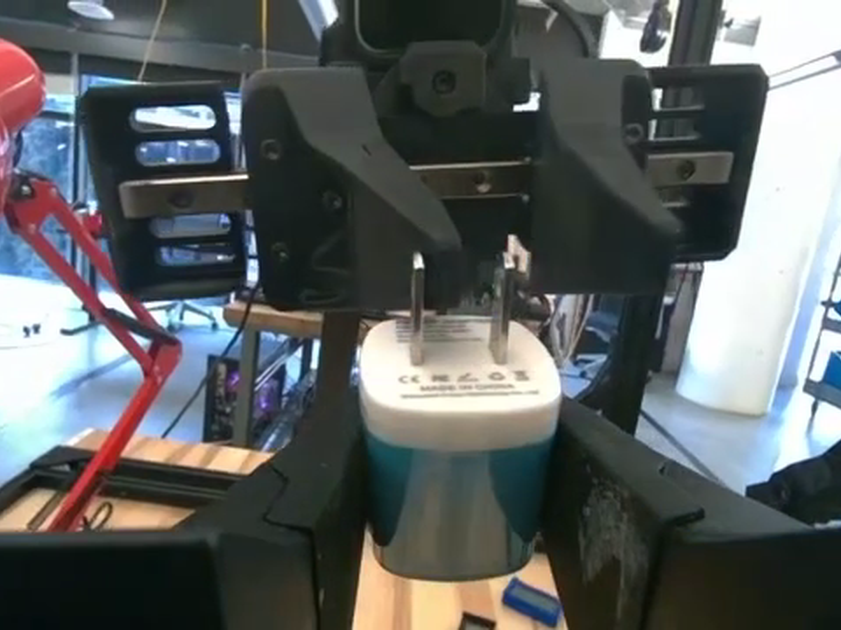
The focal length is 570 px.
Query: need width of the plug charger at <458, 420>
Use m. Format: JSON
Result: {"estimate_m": 0.028}
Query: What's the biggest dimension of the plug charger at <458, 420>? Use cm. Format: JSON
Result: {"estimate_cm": 4.5}
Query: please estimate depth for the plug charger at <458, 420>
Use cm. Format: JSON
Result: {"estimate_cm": 8.2}
